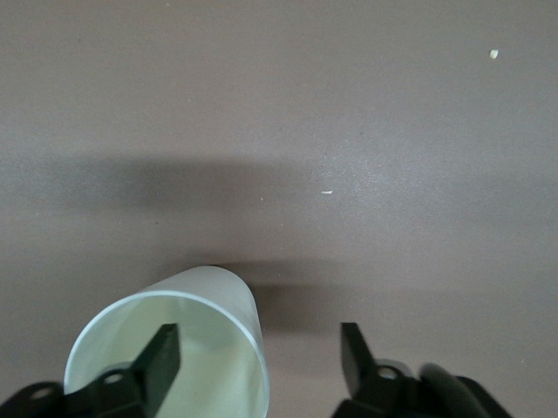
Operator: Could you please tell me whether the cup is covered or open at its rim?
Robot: The cup is open at its rim, with no lid on it.
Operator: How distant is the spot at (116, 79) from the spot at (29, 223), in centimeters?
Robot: 10.1 centimeters
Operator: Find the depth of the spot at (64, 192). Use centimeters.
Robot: 20.0 centimeters
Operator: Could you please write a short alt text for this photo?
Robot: White cup beside black gripper fingers
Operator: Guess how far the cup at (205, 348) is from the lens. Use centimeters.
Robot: 20.7 centimeters
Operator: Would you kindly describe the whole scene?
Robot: A white cup sits near the bottom of the view on a plain greyish-brown surface, with one black gripper finger overlapping its opening and the other off to its right. Soft shadows fall across the surface, which is otherwise bare apart from a few tiny pale specks.
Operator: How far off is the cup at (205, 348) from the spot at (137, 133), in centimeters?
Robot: 13.6 centimeters
